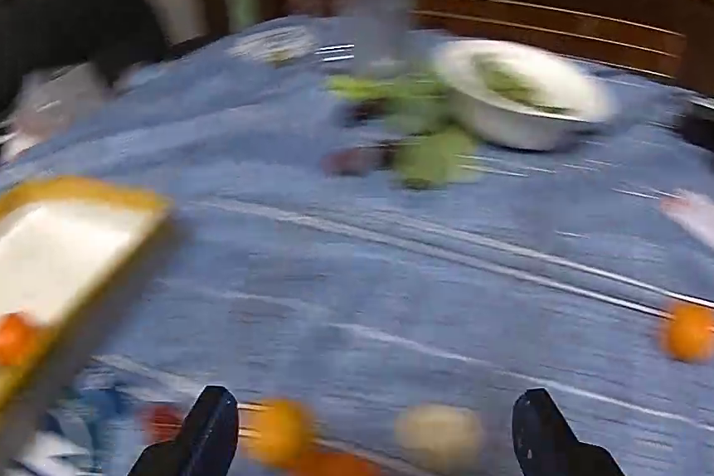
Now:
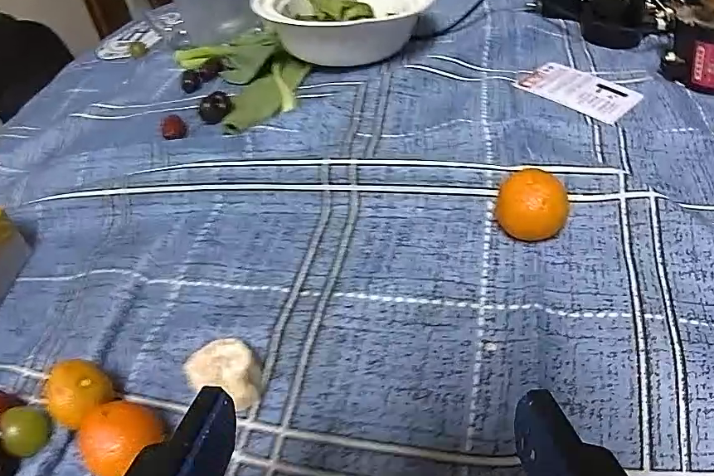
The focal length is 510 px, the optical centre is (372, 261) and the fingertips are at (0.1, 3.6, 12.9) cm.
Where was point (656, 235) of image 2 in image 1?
out of view
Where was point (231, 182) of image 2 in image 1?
[420, 242]
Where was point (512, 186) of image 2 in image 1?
[682, 315]
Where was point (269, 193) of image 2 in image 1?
[459, 264]
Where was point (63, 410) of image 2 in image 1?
[275, 448]
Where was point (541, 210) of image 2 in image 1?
[700, 339]
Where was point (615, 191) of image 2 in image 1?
out of view
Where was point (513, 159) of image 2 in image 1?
[665, 283]
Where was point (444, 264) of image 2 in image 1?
[612, 367]
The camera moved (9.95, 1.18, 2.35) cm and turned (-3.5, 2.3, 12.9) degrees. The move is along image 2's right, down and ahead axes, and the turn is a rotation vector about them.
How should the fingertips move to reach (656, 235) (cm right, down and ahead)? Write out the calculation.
Match in image 1: out of view, so can't triangulate
Depth ≈ 22.1 cm
Right of the camera ≈ 13.9 cm
Down from the camera ≈ -1.2 cm
From the fingertips = (right, down, depth) - fingertips = (13.9, -1.2, 22.1) - (0.1, 3.6, 12.9) = (13.8, -4.8, 9.2) cm
Between the fingers? no
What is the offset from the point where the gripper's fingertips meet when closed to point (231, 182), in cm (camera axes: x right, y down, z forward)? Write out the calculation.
Match in image 1: (420, 242)
Lens distortion: small
With the camera's turn undone = (420, 242) rotated by (3.5, -2.3, -12.9) degrees = (391, 203)
Disparity in x = 391 - 231 = 160 px
Pixels from centre = 391 - 372 = 19 px
Depth = (focal length * move right - pixels from centre * move ahead) / disparity = (510 * 9.95 - 19 * 2.35) / 160 = (5074.5 - 44.65) / 160 = 5029.85 / 160 = 31.4 cm
Right of the camera ≈ -9.0 cm
Down from the camera ≈ -5.0 cm
From the fingertips = (right, down, depth) - fingertips = (-9.0, -5.0, 31.4) - (0.1, 3.6, 12.9) = (-9.1, -8.6, 18.5) cm
Between the fingers? no
